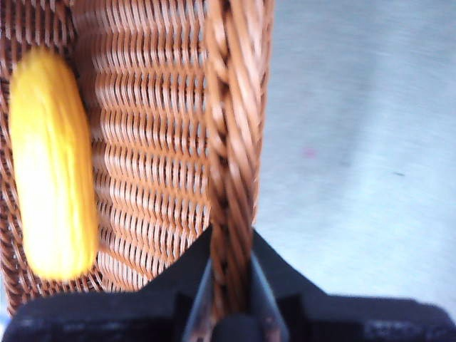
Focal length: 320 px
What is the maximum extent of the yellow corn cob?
6.0 inches
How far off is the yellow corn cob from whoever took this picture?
7.9 inches
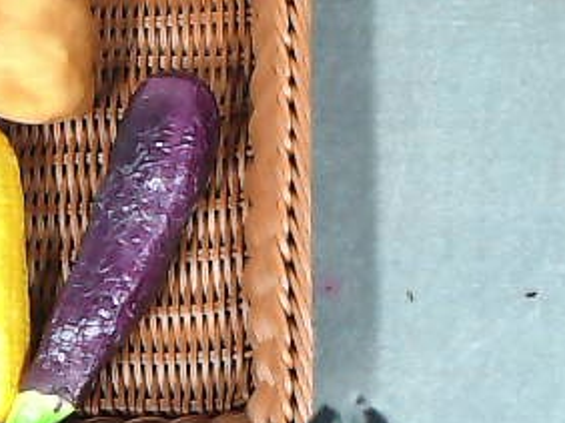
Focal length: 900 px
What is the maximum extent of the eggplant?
5.8 inches
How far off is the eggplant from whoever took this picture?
14.2 inches
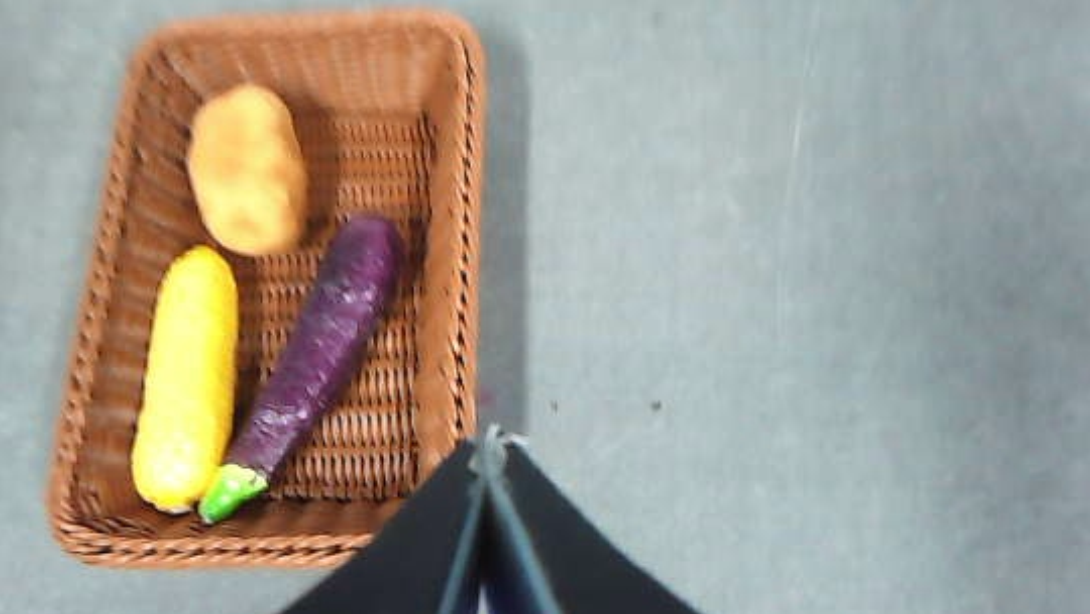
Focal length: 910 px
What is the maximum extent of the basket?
11.2 inches
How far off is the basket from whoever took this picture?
20.4 inches
